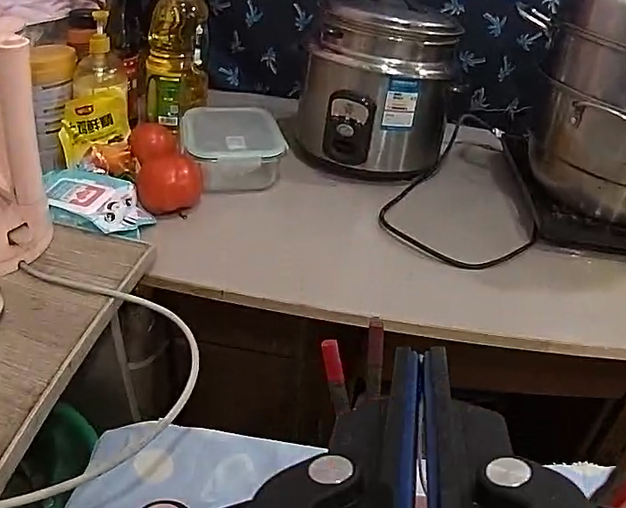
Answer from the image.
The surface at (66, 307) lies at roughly 49.4 centimetres from the camera.
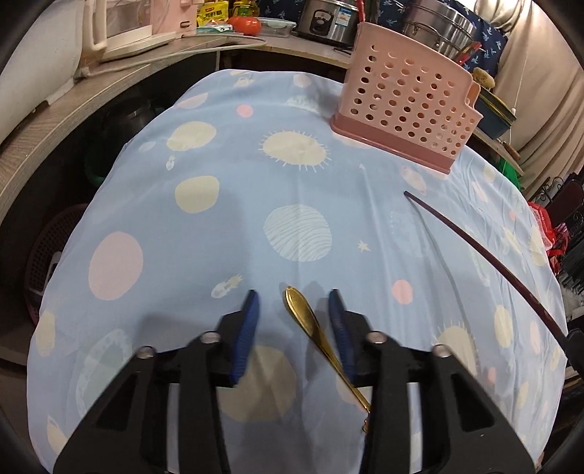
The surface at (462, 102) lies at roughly 17.1 centimetres from the camera.
